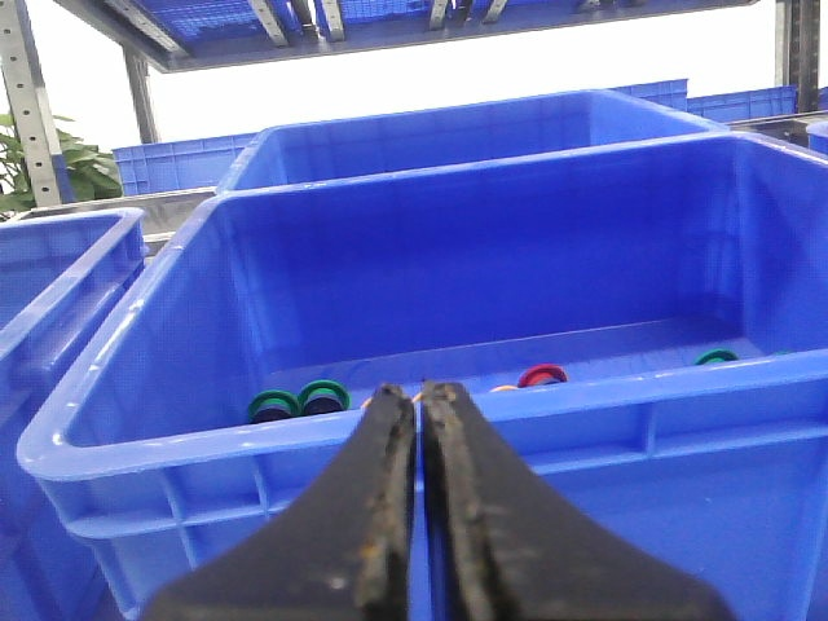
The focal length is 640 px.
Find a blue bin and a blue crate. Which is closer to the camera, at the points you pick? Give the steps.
Blue bin: at (616, 261), depth ≈ 53.5 cm
Blue crate: at (352, 148), depth ≈ 78.5 cm
Depths: 53.5 < 78.5
Closer to the camera: blue bin
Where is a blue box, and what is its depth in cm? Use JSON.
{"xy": [769, 102], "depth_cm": 170.5}
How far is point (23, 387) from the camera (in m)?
0.288
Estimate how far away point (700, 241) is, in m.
0.534
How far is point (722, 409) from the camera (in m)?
0.220
